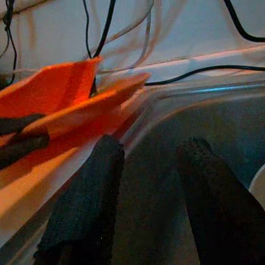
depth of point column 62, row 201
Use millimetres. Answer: 67 mm
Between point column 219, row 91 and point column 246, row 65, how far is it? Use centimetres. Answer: 8.7 cm
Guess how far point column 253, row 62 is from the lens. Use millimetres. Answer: 337 mm
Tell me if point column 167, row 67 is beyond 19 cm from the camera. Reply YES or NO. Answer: YES
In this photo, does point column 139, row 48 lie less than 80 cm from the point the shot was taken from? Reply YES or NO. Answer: YES
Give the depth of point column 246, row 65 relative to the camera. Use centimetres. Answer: 34.3 cm
